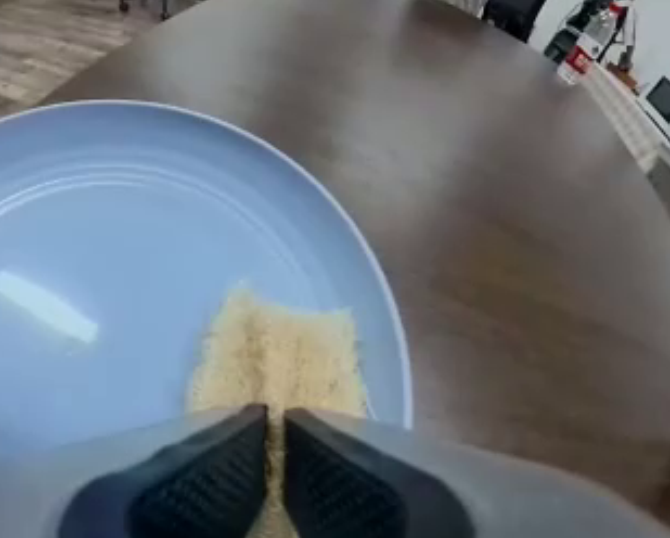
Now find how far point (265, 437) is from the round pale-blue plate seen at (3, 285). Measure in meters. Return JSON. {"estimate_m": 0.134}
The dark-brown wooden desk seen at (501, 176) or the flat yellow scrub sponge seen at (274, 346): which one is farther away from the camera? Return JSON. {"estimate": "dark-brown wooden desk"}
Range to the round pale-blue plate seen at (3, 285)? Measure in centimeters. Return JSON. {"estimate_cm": 10.2}
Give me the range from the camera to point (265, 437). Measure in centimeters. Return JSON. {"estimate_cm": 11.2}
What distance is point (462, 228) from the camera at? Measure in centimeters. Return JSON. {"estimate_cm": 22.5}
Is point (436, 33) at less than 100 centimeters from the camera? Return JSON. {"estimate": true}
